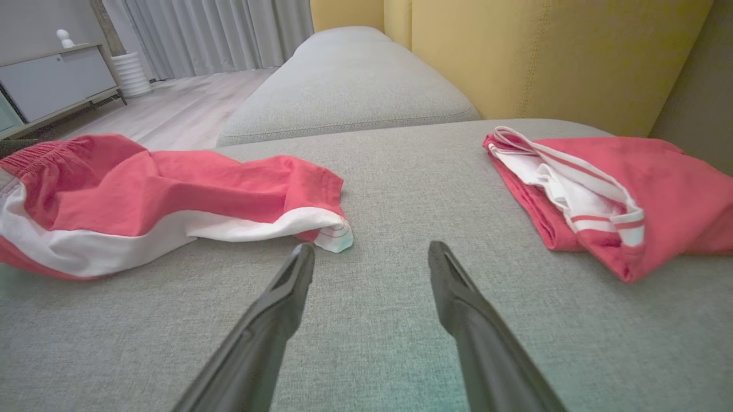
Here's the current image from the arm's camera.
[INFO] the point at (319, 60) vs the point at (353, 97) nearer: the point at (353, 97)
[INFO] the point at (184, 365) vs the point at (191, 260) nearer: the point at (184, 365)
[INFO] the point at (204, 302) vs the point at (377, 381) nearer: the point at (377, 381)
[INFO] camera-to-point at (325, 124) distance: 54 centimetres
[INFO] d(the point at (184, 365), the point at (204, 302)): 4 centimetres
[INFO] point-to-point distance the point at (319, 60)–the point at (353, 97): 48 centimetres
